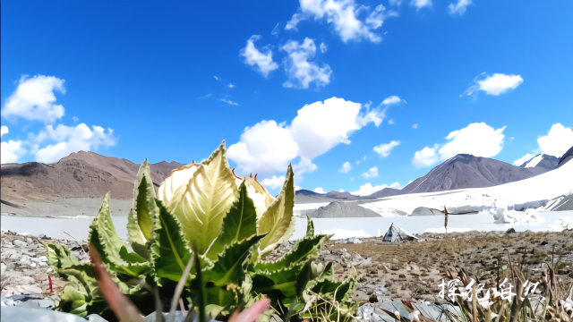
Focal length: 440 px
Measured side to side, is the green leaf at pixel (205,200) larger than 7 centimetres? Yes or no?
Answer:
No
